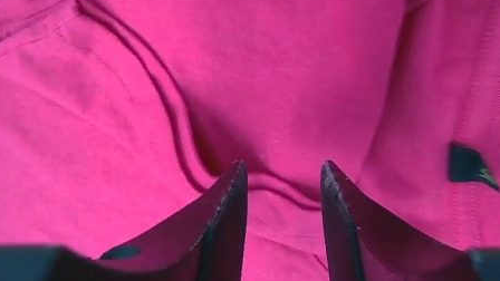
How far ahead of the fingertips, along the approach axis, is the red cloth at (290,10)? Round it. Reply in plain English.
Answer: Ignoring sideways offset, the red cloth at (290,10) is ahead of the fingertips along the approach axis by 6 centimetres.
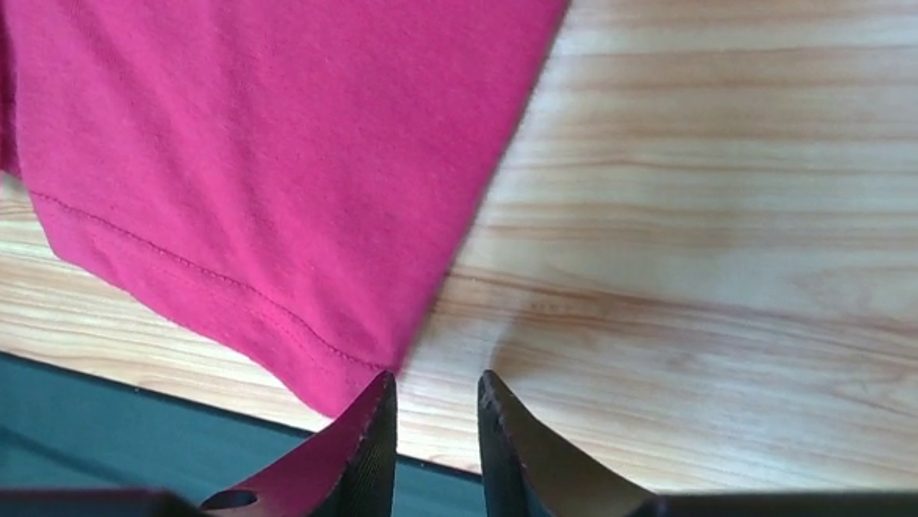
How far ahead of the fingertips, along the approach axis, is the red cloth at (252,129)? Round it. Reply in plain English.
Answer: Ignoring sideways offset, the red cloth at (252,129) is ahead of the fingertips along the approach axis by 3 centimetres.
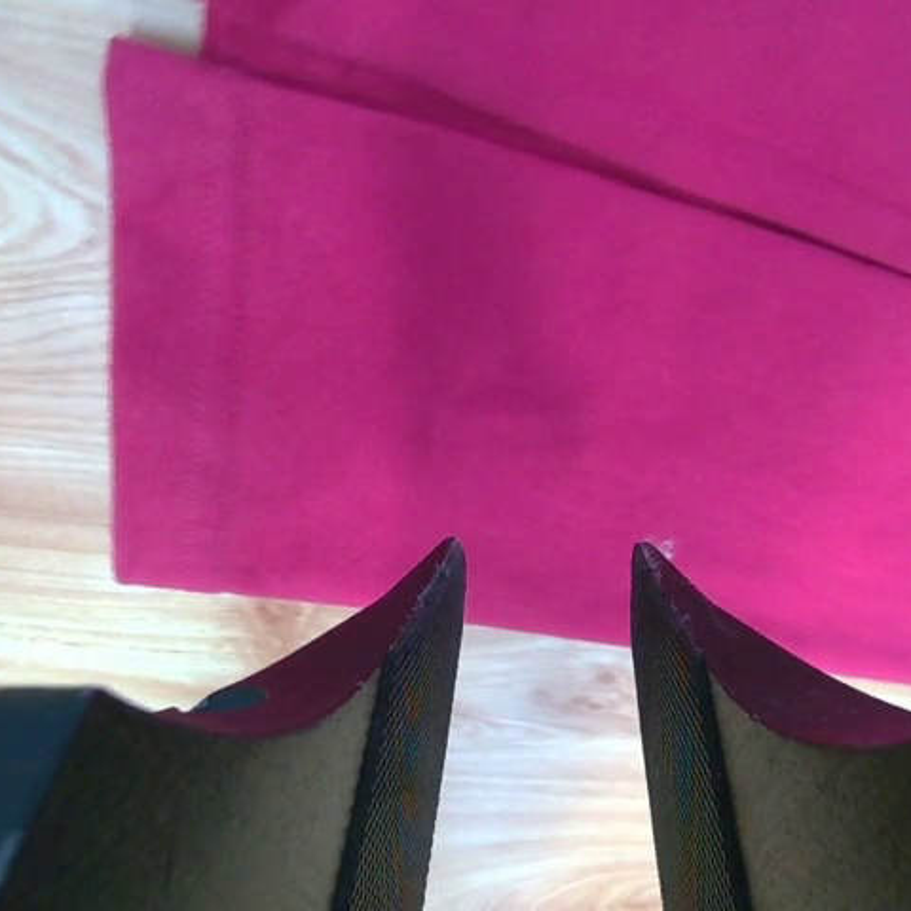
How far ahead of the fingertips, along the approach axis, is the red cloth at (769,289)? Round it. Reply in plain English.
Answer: Ignoring sideways offset, the red cloth at (769,289) is ahead of the fingertips along the approach axis by 5 centimetres.
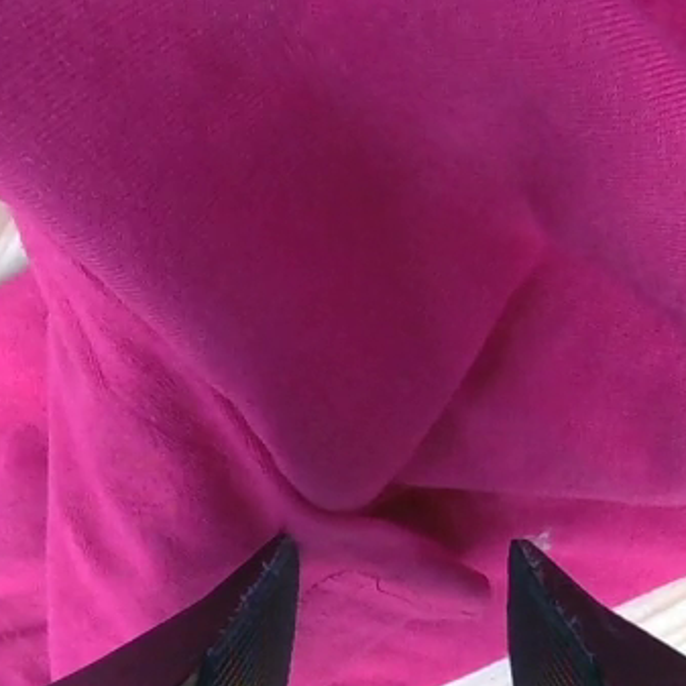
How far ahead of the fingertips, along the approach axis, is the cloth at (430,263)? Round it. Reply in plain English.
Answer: Ignoring sideways offset, the cloth at (430,263) is ahead of the fingertips along the approach axis by 1 centimetre.
